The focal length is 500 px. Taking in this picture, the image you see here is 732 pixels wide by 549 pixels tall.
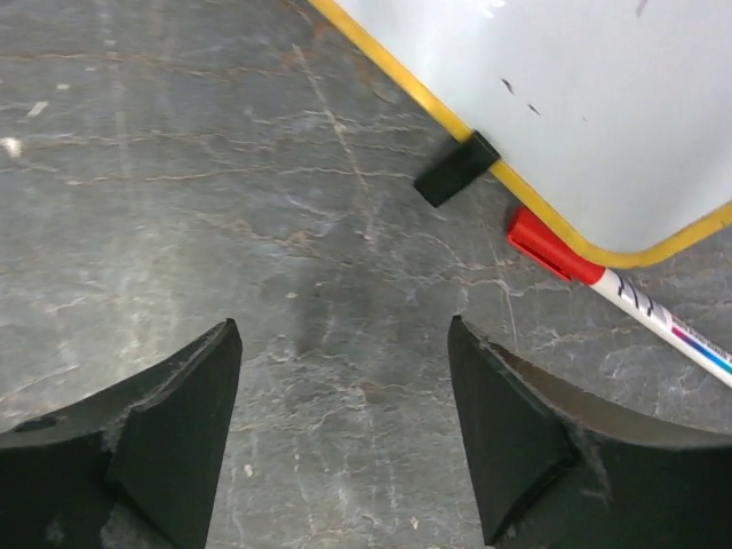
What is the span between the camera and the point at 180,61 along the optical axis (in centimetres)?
18.9

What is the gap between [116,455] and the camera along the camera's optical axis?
0.07 metres

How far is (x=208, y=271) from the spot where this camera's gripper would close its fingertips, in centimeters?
7.4

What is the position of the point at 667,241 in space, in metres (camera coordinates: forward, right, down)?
(0.178, 0.107, -0.012)

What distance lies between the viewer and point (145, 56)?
18.8 cm

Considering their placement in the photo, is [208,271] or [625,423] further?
[208,271]

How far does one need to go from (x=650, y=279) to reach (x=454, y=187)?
0.301 feet

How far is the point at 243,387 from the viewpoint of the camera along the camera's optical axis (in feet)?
0.65

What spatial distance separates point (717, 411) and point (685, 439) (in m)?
0.19

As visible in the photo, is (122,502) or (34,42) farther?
(34,42)

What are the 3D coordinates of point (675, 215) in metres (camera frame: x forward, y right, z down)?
(0.171, 0.106, -0.020)

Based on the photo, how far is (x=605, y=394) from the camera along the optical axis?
0.689ft

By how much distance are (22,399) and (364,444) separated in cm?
13.9

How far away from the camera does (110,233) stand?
19.1 centimetres

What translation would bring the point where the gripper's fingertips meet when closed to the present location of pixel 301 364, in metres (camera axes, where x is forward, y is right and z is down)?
(0.050, -0.020, 0.019)

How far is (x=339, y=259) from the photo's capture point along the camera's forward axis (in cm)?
19.8

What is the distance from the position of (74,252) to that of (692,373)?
10.21 inches

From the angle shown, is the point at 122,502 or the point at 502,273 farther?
the point at 502,273

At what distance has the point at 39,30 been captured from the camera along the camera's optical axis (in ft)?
0.60

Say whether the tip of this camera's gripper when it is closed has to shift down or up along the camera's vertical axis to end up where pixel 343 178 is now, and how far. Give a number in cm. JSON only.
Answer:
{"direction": "up", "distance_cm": 5.5}

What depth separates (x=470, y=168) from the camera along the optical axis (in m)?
0.20

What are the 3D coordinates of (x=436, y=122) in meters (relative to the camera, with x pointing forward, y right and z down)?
(0.198, 0.028, -0.060)

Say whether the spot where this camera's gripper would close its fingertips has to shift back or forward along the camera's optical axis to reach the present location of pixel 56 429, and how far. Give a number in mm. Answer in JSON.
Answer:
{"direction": "back", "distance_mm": 83}

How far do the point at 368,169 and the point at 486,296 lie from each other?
7.0 cm

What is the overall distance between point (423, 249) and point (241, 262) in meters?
0.07
